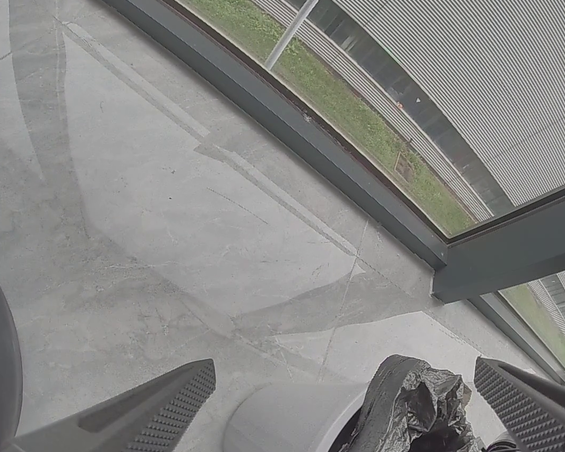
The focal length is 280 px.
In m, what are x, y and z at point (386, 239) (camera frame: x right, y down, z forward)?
(0.251, 0.035, 0.633)

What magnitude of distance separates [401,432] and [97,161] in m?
0.499

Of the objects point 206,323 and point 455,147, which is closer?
point 206,323

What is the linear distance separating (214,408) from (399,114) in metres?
0.648

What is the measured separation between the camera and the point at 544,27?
271 millimetres

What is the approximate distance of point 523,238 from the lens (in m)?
0.473

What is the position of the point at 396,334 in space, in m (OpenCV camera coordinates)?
(0.241, 0.239, 0.538)

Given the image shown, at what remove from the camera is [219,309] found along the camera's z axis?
39.9 centimetres

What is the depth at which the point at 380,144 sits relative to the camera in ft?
1.993

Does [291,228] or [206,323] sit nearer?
[206,323]

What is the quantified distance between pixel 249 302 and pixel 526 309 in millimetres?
1062

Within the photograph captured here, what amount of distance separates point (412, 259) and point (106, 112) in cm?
73.3

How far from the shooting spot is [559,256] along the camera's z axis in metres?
0.375

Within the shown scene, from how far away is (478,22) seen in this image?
0.334 m

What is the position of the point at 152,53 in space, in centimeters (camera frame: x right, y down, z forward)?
(-28.4, -35.0, 50.3)

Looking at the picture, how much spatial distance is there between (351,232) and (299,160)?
19.4cm

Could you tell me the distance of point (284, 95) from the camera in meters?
0.573

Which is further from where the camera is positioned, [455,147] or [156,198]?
[455,147]

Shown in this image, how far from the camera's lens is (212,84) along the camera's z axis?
54.8 centimetres

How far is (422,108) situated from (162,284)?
1.940ft

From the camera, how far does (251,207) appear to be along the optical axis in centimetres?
49.1
